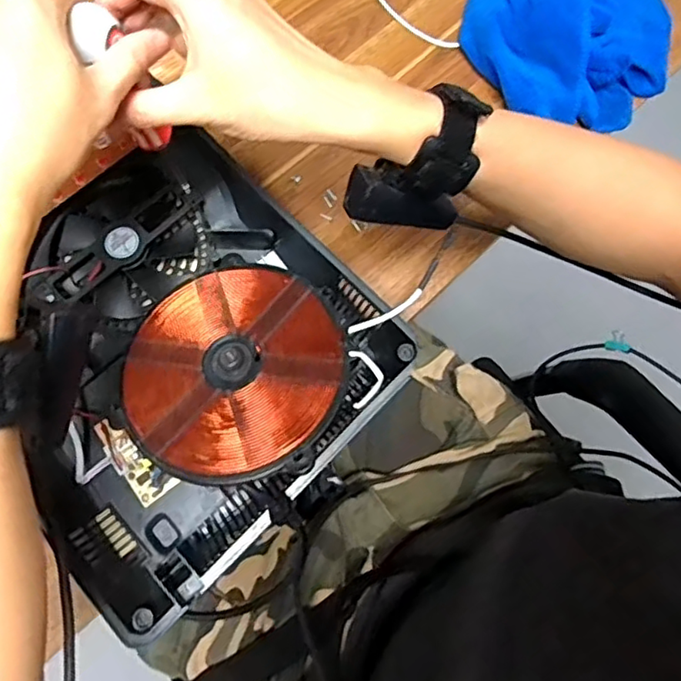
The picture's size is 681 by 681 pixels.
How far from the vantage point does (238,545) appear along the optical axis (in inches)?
16.15

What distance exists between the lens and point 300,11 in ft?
1.831

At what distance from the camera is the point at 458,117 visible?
314 mm

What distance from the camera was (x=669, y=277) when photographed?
1.179 ft

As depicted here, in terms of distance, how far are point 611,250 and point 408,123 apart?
149 millimetres

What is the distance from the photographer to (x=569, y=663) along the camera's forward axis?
297 mm

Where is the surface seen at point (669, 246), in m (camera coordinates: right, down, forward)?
(0.188, -0.055, 0.341)

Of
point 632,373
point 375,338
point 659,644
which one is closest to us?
point 659,644

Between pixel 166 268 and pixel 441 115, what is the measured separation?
265mm

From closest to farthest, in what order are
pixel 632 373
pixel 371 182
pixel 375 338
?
pixel 371 182, pixel 375 338, pixel 632 373

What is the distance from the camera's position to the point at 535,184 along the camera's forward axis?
1.086 feet

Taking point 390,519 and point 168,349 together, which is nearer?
point 168,349

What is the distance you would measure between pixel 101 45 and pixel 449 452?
49.6cm

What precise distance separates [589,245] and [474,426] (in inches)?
12.69

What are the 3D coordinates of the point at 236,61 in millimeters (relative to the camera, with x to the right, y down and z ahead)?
(-53, -143, 291)

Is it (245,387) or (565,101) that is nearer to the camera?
(245,387)

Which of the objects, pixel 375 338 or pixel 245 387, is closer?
pixel 245 387

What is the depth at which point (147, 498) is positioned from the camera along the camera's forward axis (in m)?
0.446

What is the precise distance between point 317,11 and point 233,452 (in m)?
0.429

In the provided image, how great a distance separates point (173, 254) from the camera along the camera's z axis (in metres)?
0.483

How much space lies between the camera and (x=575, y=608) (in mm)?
326

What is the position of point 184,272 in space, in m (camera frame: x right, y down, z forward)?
(-0.127, -0.057, 0.480)

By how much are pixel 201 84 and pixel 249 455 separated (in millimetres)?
225
